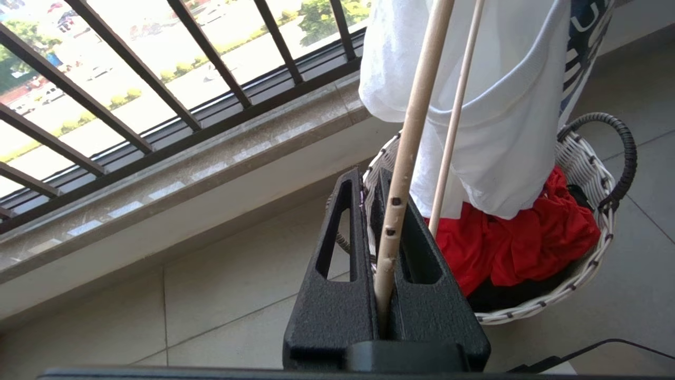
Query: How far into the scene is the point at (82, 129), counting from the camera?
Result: The point at (82, 129) sits about 75.9 cm away.
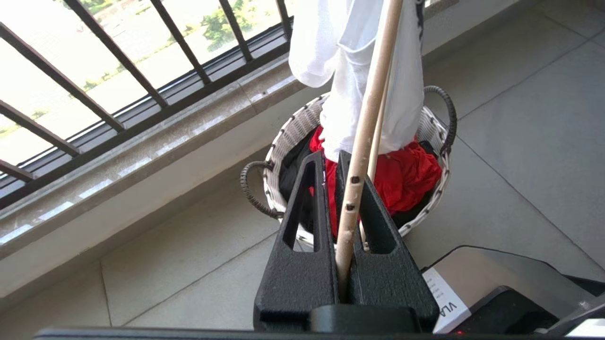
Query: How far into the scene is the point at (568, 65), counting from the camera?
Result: The point at (568, 65) sits about 103.3 cm away.
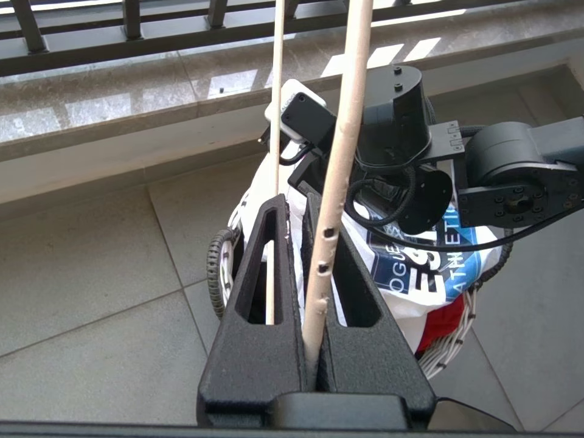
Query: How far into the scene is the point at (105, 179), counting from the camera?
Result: The point at (105, 179) sits about 74.7 cm away.
